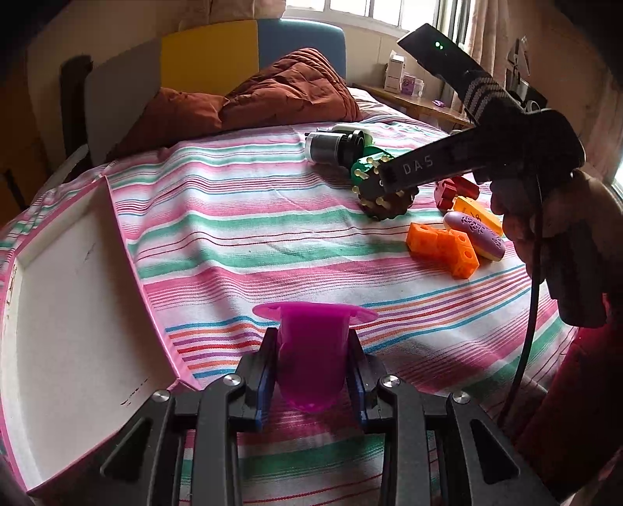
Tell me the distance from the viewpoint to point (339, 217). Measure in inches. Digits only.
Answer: 8.3
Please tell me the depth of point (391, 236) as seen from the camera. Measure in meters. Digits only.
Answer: 0.202
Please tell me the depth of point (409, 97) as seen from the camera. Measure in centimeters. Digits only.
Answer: 87.1
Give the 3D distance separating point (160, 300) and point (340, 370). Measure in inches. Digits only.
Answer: 4.9
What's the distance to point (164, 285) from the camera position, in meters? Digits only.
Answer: 0.145
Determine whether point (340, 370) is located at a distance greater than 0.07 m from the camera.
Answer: yep
